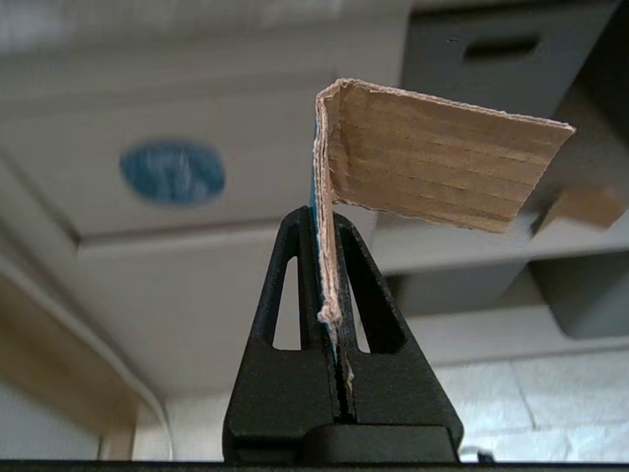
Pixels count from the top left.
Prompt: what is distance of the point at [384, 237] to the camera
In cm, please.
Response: 64.2

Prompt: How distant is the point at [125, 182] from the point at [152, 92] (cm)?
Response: 11.9

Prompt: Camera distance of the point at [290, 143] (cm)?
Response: 40.0

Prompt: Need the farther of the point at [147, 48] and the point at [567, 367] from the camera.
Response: point at [567, 367]

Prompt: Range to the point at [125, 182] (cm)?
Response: 41.0

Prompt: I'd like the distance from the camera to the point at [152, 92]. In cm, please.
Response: 32.8

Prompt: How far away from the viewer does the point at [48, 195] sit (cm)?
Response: 40.6

